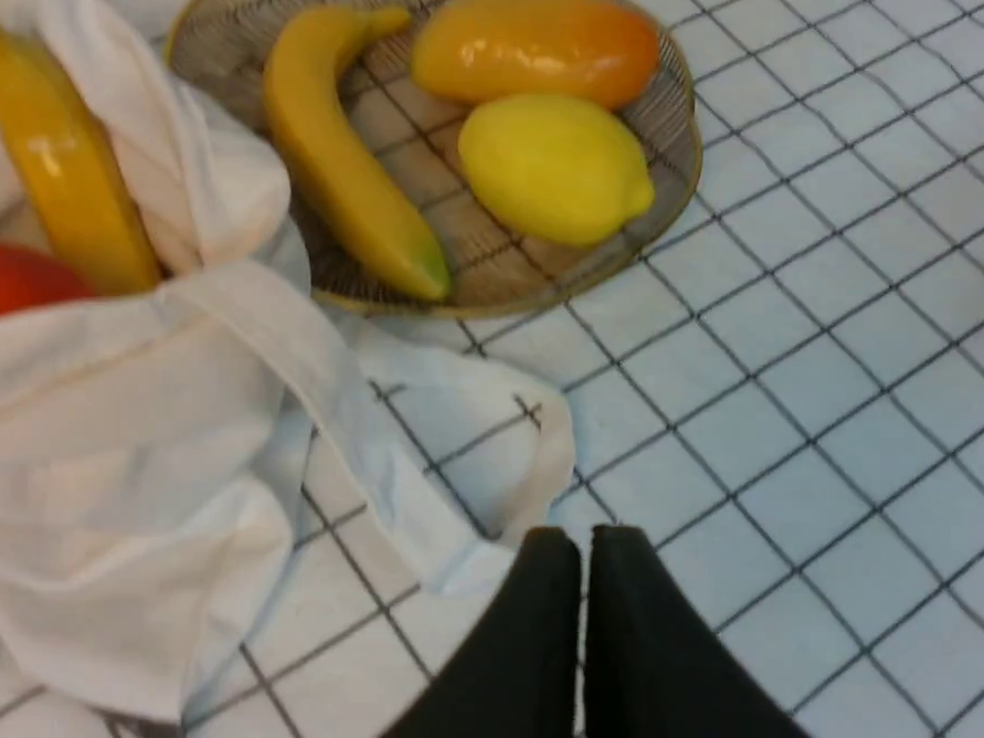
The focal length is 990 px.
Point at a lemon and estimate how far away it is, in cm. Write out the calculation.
Position in the image: (549, 154)
Edges: (473, 191), (641, 146)
Apparent size = sqrt((641 - 473)^2 + (191 - 146)^2) = 174 px
Real size: about 7.7 cm
Depth = focal length * real size / apparent size = 990 * 7.7 / 174 = 43.8 cm
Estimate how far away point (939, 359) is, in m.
0.472
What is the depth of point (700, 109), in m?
0.542
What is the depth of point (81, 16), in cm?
39.7
